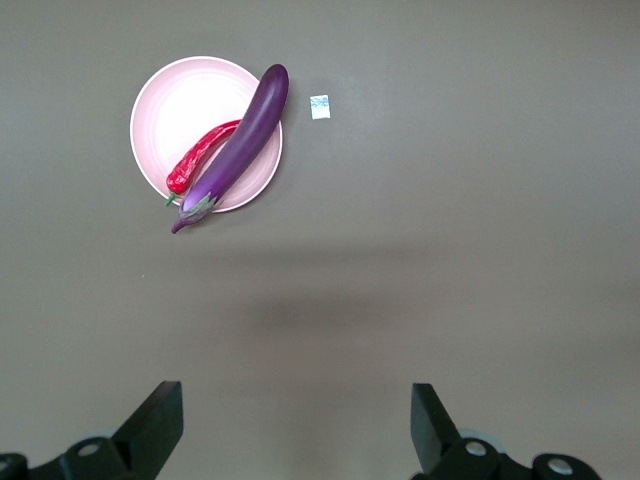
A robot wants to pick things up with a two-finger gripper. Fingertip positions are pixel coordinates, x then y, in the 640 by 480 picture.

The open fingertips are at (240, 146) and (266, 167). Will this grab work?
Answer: No

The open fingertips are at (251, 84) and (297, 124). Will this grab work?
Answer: No

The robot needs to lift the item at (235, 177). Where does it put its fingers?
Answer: [[226, 135], [280, 177]]

